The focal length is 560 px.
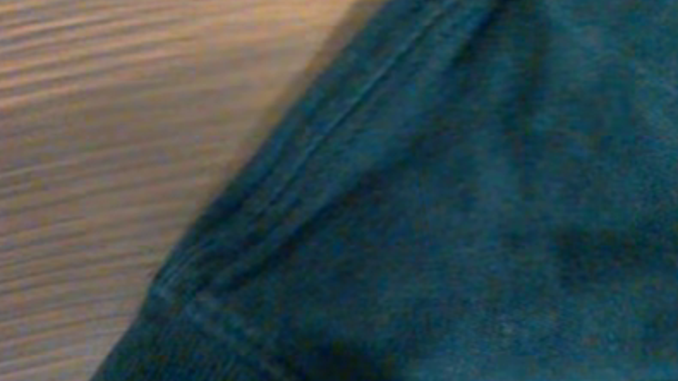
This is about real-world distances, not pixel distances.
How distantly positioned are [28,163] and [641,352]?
0.365 feet

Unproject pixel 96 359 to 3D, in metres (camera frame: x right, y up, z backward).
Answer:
(-0.043, -0.031, -0.105)

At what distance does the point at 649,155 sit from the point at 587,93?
0.61 inches

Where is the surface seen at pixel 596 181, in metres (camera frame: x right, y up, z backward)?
(0.045, 0.002, -0.092)

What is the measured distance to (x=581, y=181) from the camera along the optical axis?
0.092 metres

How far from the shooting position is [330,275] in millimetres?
98

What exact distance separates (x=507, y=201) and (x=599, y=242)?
0.059ft

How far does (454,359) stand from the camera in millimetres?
94

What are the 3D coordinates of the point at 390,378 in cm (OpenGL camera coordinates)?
(0.9, -3.3, -9.7)

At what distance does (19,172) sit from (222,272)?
3.9cm

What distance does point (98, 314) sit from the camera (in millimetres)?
104

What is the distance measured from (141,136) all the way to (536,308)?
0.074 metres

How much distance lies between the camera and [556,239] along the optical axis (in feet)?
0.304

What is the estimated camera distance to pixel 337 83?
0.096 m

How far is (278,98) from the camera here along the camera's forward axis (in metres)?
0.098

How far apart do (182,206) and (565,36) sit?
7.2 centimetres

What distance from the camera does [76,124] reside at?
10.3 cm

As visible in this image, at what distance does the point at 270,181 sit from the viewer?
98mm
